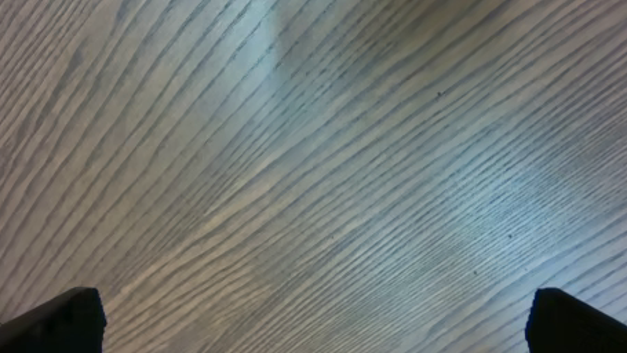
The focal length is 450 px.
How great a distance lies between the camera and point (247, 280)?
1.016 feet

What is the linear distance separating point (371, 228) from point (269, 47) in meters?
0.127

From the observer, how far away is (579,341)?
0.079 metres

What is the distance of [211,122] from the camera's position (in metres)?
0.259

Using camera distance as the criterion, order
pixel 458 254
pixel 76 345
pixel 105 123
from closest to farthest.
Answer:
pixel 76 345
pixel 105 123
pixel 458 254

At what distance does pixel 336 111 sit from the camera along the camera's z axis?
0.823 ft

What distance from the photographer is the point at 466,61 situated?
23.4 cm

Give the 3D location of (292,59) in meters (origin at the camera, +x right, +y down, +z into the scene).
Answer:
(-0.011, -0.063, 0.239)

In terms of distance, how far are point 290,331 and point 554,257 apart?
18.4cm

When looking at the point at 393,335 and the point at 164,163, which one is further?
the point at 393,335

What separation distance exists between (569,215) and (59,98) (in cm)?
31.2

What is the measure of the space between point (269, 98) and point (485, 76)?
4.65 inches

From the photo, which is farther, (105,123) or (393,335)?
(393,335)

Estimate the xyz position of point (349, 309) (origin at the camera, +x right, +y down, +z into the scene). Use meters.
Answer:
(0.025, 0.091, 0.314)

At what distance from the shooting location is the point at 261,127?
0.259 metres

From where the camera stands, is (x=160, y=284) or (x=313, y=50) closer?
(x=313, y=50)

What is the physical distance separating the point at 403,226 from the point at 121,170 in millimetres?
179

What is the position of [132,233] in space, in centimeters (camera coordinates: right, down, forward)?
(-12.1, 3.8, 29.9)

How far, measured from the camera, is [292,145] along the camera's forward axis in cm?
26.2

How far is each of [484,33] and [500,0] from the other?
1.7 cm

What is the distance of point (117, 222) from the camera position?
296 millimetres

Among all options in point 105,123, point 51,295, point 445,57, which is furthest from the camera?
point 51,295

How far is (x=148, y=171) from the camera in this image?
27.7cm
